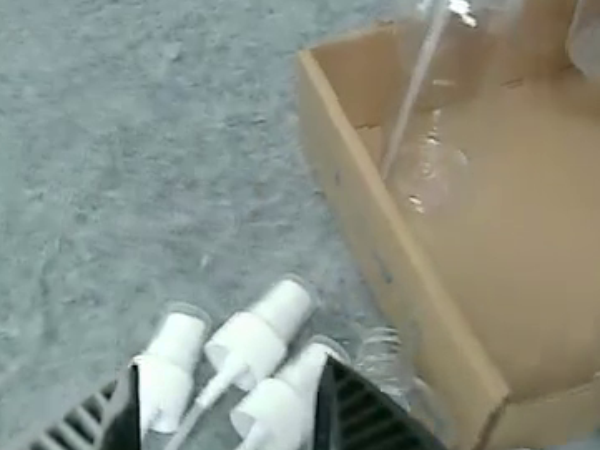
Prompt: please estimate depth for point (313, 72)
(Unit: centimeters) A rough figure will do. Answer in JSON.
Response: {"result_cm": 30}

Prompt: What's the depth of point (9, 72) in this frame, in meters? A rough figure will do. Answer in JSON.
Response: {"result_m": 0.38}

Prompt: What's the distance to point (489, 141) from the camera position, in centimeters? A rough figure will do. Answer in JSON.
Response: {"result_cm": 33}

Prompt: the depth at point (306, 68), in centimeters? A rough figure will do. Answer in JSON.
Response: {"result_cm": 30}

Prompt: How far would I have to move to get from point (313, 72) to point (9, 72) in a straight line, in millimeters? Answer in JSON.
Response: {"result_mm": 178}

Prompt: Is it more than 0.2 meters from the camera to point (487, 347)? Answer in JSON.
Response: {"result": true}

